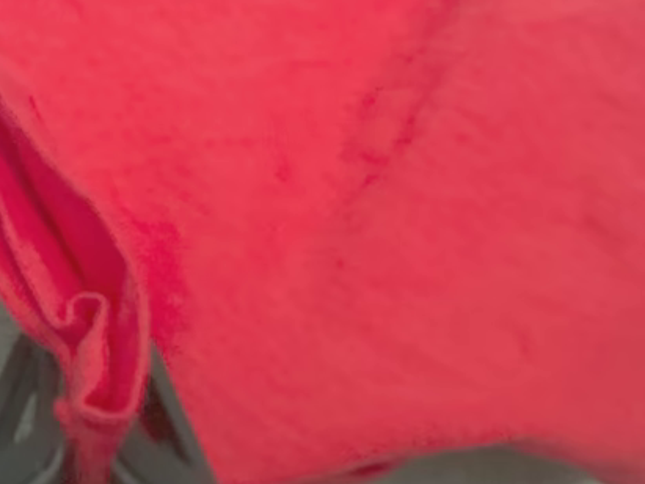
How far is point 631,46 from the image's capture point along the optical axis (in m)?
0.180

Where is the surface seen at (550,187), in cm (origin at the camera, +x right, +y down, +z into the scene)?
(3.9, -0.9, 16.1)

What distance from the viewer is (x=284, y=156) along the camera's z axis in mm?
156

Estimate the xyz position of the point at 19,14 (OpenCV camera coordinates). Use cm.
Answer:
(-5.8, -4.6, 14.7)

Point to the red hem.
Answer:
(91, 396)

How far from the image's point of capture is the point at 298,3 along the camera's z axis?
0.583ft

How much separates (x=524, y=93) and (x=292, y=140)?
4.4 cm

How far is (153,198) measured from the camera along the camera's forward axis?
13.9 centimetres

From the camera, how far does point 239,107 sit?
0.159 metres

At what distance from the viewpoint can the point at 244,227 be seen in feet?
0.468

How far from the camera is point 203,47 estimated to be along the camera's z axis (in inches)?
6.41

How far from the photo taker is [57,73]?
0.472 feet

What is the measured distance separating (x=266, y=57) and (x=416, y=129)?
34mm
